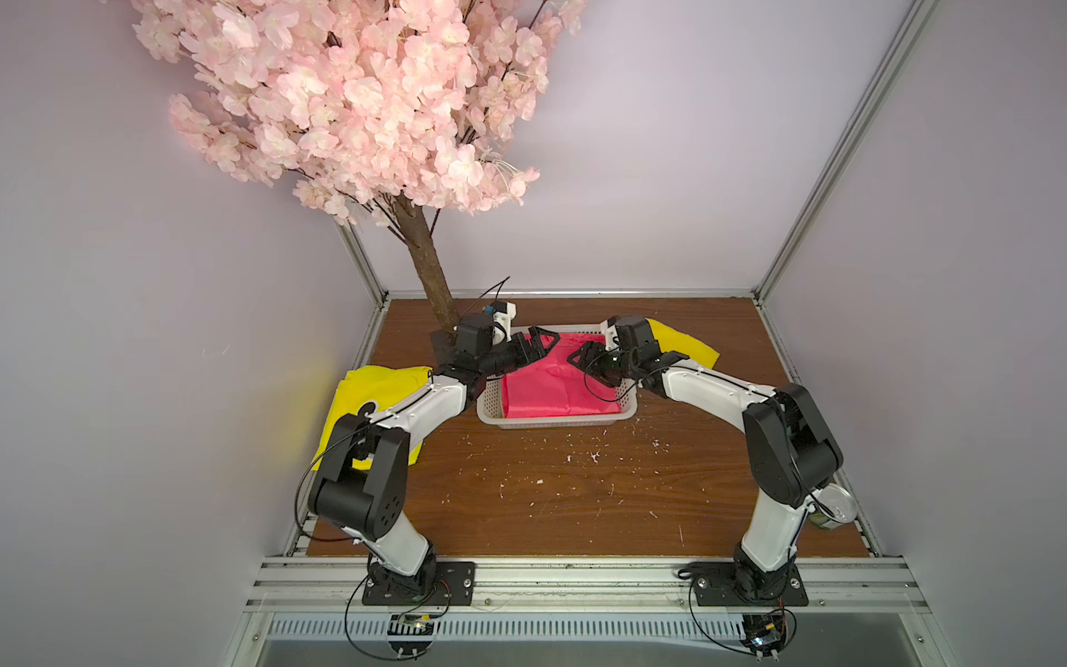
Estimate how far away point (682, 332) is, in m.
1.144
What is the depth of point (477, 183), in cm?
43.8
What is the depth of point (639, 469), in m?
0.889
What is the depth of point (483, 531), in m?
0.818
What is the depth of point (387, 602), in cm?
73.3
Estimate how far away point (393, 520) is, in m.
0.494
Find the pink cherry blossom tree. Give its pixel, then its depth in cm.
(419, 119), 51.3 cm
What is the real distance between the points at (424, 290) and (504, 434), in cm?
38.4
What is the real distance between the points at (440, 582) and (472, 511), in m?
0.136
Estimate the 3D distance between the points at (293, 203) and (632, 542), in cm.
91.1
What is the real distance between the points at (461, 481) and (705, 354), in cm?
69.9
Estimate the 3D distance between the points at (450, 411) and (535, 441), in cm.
34.7
